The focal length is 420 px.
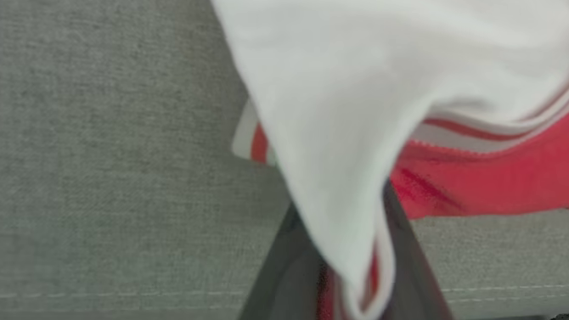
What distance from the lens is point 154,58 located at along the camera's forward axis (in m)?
0.12

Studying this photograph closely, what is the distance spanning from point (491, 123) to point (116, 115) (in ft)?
0.36

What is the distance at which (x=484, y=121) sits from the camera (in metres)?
0.12

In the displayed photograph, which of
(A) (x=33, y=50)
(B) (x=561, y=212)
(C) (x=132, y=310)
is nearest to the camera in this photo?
(A) (x=33, y=50)

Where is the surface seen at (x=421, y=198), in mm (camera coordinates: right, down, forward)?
(46, 13, 135)

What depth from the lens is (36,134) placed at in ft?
0.38

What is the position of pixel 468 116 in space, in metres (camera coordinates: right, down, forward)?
(0.055, -0.013, 0.117)

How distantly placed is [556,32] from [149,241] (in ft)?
0.49

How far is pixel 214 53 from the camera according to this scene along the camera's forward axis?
4.72 inches

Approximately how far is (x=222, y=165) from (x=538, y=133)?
0.10 m

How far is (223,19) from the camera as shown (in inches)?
4.30

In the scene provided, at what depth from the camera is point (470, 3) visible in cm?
12.2

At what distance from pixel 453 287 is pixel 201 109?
123 mm

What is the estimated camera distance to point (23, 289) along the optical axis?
0.405 feet

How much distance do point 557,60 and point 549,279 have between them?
4.04 inches

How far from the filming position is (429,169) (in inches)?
5.11

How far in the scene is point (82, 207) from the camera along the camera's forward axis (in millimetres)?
122

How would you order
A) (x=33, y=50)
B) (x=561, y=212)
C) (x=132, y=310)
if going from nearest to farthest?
(x=33, y=50), (x=132, y=310), (x=561, y=212)

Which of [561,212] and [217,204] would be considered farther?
[561,212]

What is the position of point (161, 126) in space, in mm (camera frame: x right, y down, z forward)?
(-34, -10, 121)

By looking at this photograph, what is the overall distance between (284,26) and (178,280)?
0.273 feet

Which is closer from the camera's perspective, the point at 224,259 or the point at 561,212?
the point at 224,259

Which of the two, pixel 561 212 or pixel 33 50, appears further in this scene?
pixel 561 212
